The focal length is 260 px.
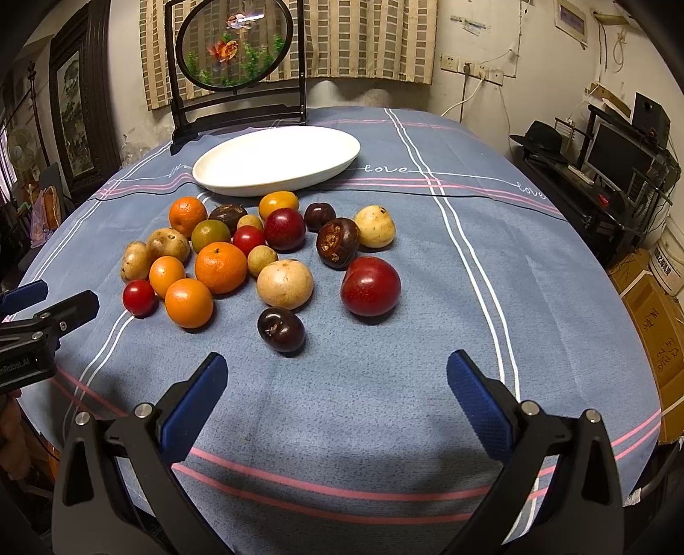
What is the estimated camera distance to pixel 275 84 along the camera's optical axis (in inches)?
35.92

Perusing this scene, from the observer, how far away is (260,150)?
420mm

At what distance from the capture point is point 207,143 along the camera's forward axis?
0.499 metres

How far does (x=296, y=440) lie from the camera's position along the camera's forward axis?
12.3 cm

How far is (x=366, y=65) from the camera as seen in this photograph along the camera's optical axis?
86.2cm

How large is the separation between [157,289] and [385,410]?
19.6 centimetres

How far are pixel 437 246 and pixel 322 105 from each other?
1.156m

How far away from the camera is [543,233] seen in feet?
0.842

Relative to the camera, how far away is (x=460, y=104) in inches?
37.74

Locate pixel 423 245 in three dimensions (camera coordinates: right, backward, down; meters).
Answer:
(0.081, -0.243, -0.032)

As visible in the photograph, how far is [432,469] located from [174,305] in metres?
0.195

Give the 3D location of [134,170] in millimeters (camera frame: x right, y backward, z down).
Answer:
(-477, -437, -253)

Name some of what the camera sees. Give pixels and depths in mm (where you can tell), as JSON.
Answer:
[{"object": "monitor", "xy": [616, 157]}, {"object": "big red plum", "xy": [370, 286], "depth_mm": 166}]

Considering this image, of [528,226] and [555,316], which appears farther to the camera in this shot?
[528,226]

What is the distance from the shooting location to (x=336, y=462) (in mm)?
114

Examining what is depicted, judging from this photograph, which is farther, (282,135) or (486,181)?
(282,135)

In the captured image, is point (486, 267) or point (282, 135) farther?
point (282, 135)

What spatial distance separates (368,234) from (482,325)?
0.395 feet
